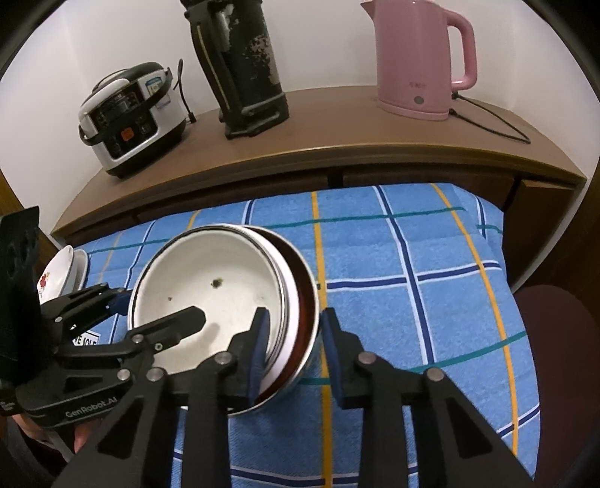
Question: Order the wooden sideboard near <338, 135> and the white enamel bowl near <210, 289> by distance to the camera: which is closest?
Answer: the white enamel bowl

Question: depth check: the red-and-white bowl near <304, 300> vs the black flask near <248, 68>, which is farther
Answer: the black flask

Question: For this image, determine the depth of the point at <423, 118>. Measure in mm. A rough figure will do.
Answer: 281 mm

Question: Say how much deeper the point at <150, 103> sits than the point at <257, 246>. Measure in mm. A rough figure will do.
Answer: 140 mm

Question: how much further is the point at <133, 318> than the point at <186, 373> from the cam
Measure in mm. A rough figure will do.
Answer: 52 mm

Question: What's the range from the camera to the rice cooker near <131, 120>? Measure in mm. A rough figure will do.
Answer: 271 mm

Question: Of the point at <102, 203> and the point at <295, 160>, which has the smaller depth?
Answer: the point at <295, 160>

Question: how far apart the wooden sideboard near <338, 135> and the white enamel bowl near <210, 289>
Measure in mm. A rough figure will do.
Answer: 247 mm

